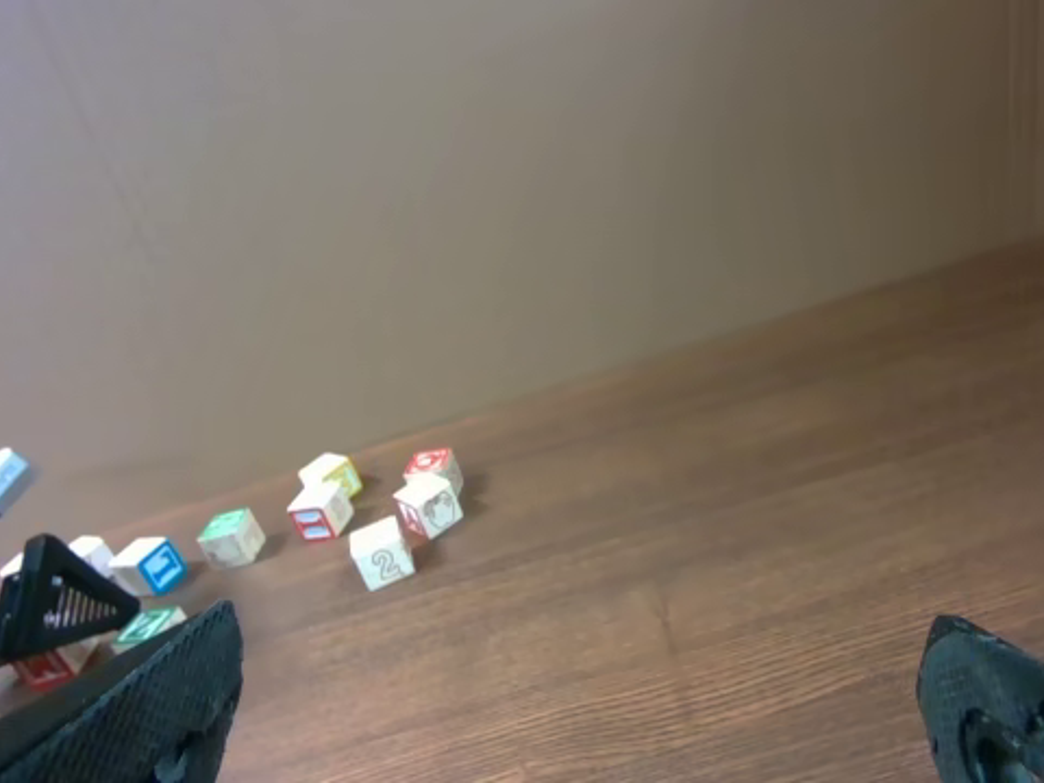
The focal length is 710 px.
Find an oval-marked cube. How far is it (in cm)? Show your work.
Pixel: (318, 510)
Edge pixels: (294, 525), (347, 499)
Size in the image = √((347 − 294)² + (525 − 499)²) = 59 px
Physical size ≈ 4.0 cm
Depth = focal length × physical size ÷ size in the image = 710 × 4.0 ÷ 59 = 48.1 cm
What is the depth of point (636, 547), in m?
0.407
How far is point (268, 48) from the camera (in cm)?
49.5
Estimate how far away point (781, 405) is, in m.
0.503
